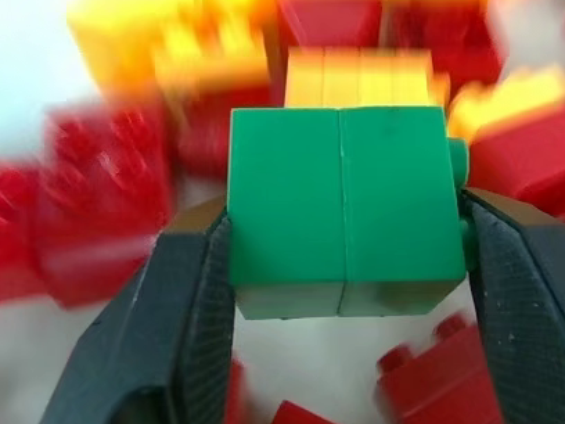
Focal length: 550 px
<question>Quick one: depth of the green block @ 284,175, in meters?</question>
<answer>0.092 m.</answer>
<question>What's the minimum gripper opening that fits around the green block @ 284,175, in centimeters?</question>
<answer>1.8 cm.</answer>
